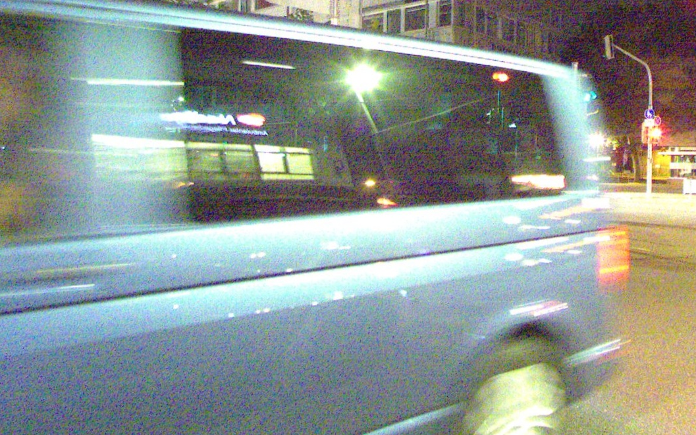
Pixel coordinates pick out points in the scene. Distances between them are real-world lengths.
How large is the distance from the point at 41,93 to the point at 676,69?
58.2 meters

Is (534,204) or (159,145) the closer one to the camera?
(159,145)

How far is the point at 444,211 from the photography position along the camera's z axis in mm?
2455

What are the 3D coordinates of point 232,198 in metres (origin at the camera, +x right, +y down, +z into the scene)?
(-0.34, -0.06, 1.96)

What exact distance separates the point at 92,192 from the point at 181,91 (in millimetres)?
490

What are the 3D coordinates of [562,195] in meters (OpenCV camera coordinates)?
(0.99, -0.10, 2.94)

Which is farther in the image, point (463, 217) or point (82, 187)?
point (463, 217)

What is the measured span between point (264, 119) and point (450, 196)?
83 centimetres

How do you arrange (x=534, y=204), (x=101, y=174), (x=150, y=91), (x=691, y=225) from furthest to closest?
(x=691, y=225) > (x=534, y=204) > (x=150, y=91) > (x=101, y=174)

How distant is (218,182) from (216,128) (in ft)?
0.57

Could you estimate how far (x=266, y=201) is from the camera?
6.77 feet

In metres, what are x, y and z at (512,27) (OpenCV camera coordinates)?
(11.11, -12.32, 42.35)

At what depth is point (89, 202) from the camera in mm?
2035

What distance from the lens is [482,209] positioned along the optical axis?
2612 millimetres

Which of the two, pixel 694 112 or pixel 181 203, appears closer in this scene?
pixel 181 203

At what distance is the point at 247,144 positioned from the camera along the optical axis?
2.08 metres

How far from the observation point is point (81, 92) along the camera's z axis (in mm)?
1776

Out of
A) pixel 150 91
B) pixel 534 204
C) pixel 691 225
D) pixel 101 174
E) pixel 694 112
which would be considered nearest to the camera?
pixel 101 174

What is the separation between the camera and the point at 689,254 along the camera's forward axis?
1023cm

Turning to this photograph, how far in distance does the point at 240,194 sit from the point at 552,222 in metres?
1.52

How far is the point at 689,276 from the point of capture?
27.1 ft

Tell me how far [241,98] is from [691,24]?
73507mm

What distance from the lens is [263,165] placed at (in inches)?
83.6
